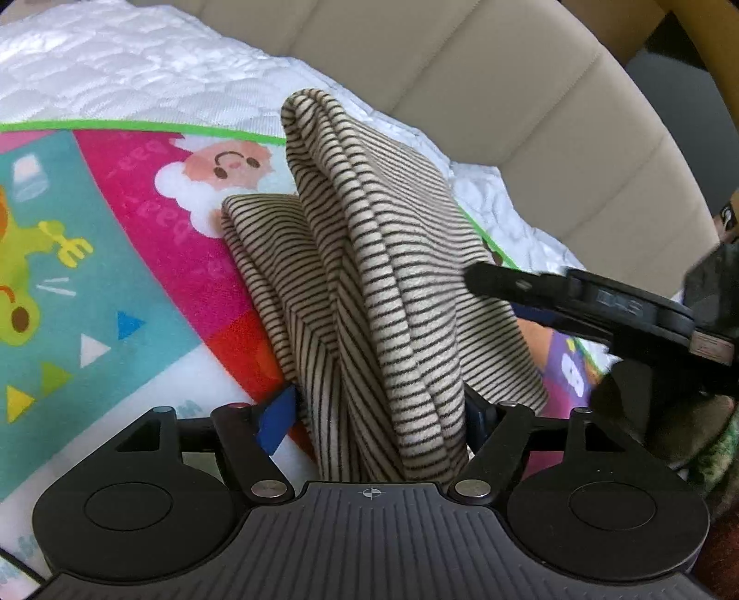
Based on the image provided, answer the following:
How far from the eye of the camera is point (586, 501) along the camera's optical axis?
5.0 cm

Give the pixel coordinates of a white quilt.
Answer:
(115, 69)

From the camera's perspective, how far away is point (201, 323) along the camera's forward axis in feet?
0.494

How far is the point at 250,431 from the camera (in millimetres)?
82

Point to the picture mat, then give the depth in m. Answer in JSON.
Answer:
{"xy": [138, 300], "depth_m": 0.136}

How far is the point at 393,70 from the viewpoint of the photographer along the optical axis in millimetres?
415

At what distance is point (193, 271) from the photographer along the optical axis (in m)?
0.162

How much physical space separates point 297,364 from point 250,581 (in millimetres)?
106

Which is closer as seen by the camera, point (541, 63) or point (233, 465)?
point (233, 465)

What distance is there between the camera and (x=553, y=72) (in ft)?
1.215

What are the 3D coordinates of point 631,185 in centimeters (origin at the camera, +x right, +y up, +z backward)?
(45.0, 20.7, -44.9)

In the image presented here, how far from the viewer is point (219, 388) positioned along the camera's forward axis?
0.139 metres

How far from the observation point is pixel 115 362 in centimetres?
11.6

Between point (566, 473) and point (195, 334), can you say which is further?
point (195, 334)

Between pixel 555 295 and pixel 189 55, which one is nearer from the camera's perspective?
pixel 555 295

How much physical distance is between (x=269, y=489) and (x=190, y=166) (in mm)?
213

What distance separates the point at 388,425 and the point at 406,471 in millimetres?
18

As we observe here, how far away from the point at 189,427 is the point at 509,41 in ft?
1.802

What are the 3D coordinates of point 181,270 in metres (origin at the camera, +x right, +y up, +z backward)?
(-0.098, 0.017, -0.158)
